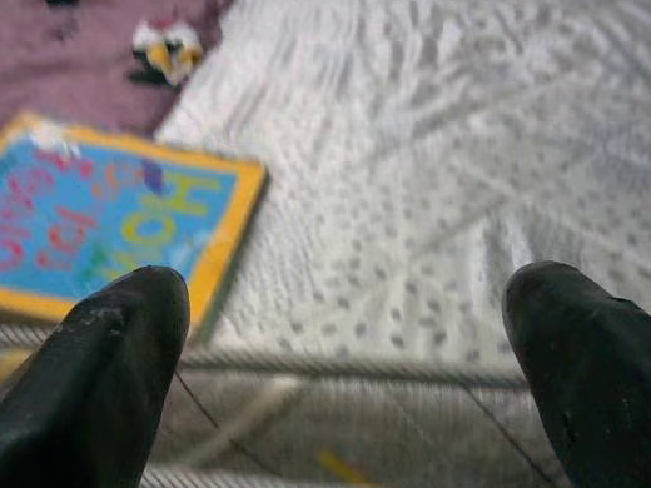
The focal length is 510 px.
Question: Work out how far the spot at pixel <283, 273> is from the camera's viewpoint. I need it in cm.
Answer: Roughly 30 cm

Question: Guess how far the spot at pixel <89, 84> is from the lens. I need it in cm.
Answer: Roughly 47 cm

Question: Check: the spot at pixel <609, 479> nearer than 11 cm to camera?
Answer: Yes

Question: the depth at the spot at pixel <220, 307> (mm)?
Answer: Roughly 285 mm

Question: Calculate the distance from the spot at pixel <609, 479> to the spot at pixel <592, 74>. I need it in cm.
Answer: Roughly 51 cm

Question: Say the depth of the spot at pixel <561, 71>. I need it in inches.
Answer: Roughly 20 in

